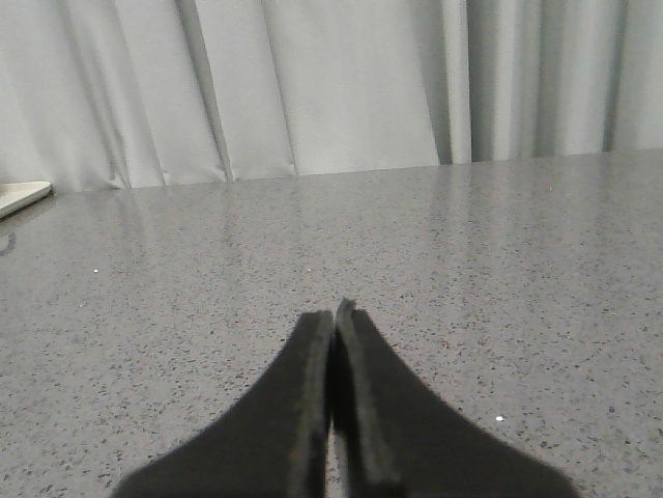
Prompt: Give me the depth of the point at (357, 322). Answer in centimetres. Return JSON.
Response: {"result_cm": 11.3}

Prompt: Give me the depth of the point at (538, 87). Answer in centimetres. Return JSON.
Response: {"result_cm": 66.6}

Prompt: Give me the depth of the point at (580, 260). Answer in centimetres. Return JSON.
Response: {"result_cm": 37.6}

Prompt: Give me the depth of the point at (363, 339). Answer in centimetres. Return JSON.
Response: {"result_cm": 10.3}

Prompt: Give me the depth of the point at (472, 225). Answer in centimetres. Return JSON.
Response: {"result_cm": 46.4}

Prompt: Give me the depth of the point at (550, 326). Answer in centimetres. Return JSON.
Response: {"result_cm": 29.8}

